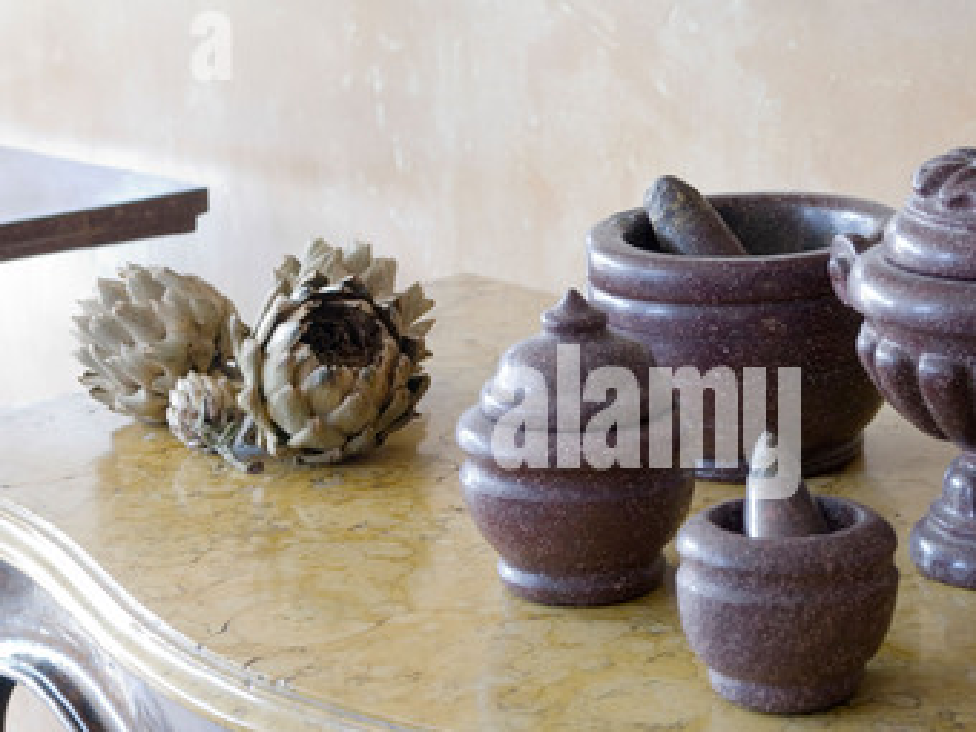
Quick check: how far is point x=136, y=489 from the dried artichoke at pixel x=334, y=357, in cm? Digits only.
14.2
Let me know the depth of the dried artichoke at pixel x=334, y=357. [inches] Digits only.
65.9
